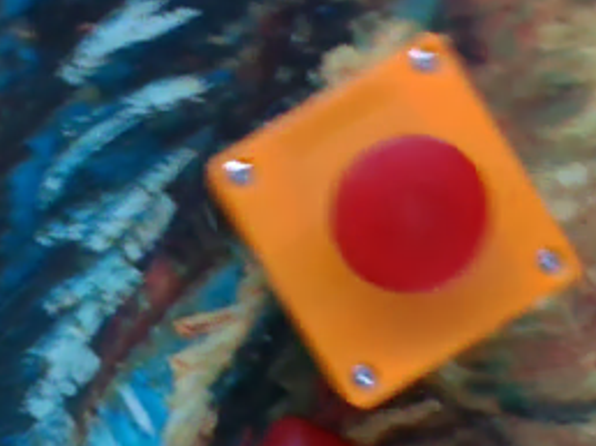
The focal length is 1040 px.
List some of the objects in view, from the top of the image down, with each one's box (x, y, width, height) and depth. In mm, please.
- orange box with red button: [208, 35, 372, 374]; 254 mm
- shiny red object: [333, 136, 154, 157]; 254 mm

